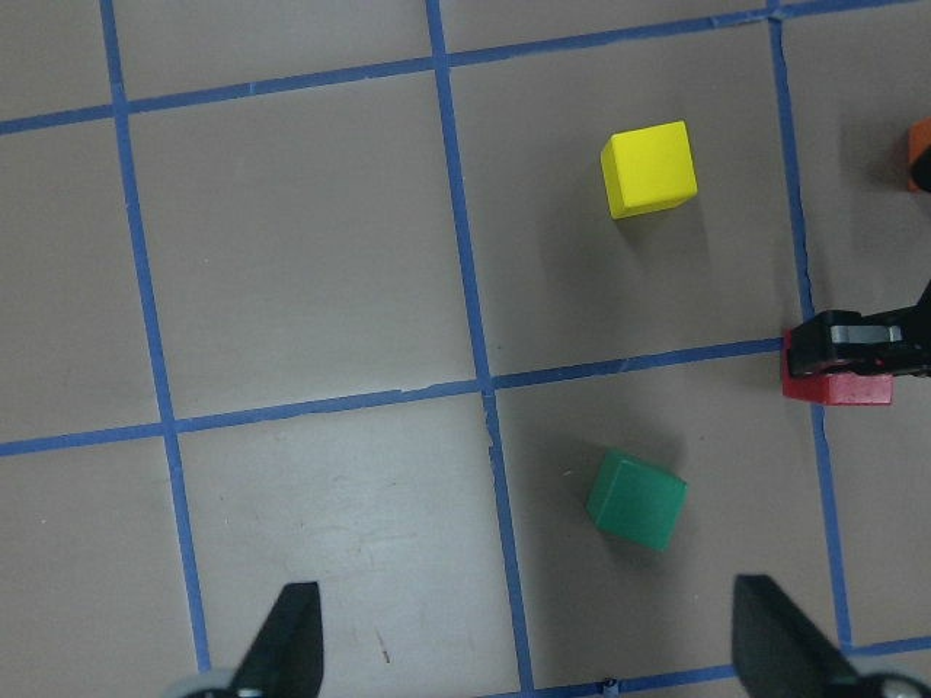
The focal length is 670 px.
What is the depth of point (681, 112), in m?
0.489
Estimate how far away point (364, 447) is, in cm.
50.1
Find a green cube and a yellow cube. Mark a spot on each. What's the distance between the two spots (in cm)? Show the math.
Green cube: at (634, 500), depth ~ 44.8 cm
Yellow cube: at (648, 167), depth ~ 44.1 cm
Difference in the image plane ~ 21.9 cm
Depth difference = 44.8 - 44.1 = 0.7 cm
Straight-line distance = sqrt(difference in the image plane**2 + depth difference**2) = sqrt(21.9**2 + 0.7**2) = 21.9 cm
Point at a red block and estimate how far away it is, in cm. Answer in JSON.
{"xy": [838, 388], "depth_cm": 43.7}
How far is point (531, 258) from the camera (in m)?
0.494
